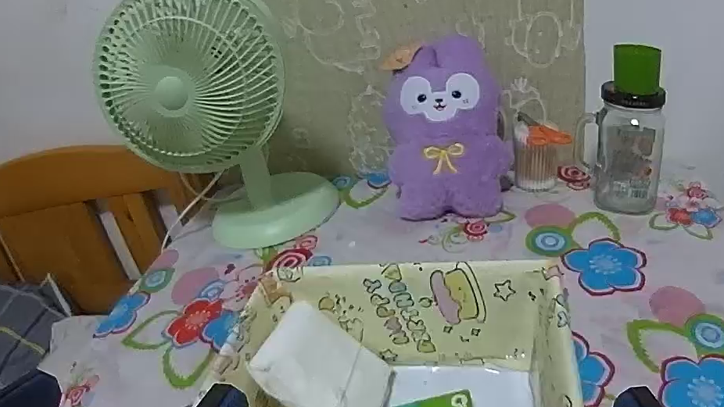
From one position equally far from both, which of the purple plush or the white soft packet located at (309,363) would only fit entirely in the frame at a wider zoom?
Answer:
the purple plush
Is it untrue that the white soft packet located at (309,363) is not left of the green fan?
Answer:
no
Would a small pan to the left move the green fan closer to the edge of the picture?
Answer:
no
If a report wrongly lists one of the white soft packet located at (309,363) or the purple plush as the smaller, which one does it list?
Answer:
the purple plush
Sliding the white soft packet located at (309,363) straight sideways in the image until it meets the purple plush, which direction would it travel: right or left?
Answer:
right
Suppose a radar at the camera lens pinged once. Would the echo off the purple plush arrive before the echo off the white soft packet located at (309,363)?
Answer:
no
